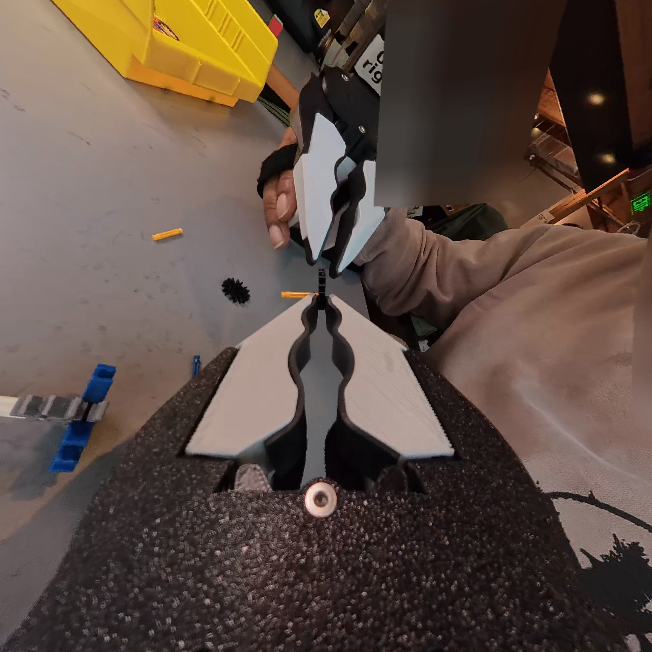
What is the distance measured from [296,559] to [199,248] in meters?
0.220

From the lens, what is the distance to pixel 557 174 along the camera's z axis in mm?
4805

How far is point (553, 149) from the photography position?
484.1 centimetres

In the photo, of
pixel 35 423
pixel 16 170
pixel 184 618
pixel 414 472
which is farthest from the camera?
pixel 16 170

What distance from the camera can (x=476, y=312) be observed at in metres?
0.325

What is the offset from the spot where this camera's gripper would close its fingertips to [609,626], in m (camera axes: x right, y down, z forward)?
(0.164, 0.188, 0.006)

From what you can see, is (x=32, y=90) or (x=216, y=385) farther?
(x=32, y=90)

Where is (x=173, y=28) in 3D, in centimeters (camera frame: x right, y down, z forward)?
(-21.2, -41.3, 37.9)

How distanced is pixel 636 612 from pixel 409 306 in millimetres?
345

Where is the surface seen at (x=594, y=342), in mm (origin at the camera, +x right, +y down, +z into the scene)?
(225, 14, 230)

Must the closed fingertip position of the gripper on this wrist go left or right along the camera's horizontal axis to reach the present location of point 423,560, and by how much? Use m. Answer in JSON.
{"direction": "right", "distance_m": 0.016}

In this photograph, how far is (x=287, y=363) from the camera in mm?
90

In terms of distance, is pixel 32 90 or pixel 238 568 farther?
pixel 32 90

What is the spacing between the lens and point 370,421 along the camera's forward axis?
72 millimetres

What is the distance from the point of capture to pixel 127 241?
0.574ft

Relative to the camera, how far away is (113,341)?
0.141m

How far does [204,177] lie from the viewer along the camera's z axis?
26.9 centimetres

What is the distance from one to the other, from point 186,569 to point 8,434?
0.364 feet

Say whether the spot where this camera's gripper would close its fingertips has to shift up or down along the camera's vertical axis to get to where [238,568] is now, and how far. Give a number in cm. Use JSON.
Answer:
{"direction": "down", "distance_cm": 5.3}

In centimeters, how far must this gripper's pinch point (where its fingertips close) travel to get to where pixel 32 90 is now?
24.4

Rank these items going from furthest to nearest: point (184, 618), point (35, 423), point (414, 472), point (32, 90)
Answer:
1. point (32, 90)
2. point (35, 423)
3. point (414, 472)
4. point (184, 618)

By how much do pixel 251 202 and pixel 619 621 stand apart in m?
0.429

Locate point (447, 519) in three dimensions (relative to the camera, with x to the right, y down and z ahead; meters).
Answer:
(0.022, 0.035, 0.049)

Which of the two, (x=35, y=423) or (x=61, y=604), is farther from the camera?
(x=35, y=423)

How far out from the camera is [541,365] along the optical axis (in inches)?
9.46

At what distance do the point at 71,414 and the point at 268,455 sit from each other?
71 millimetres

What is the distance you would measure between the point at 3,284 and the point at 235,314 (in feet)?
0.373
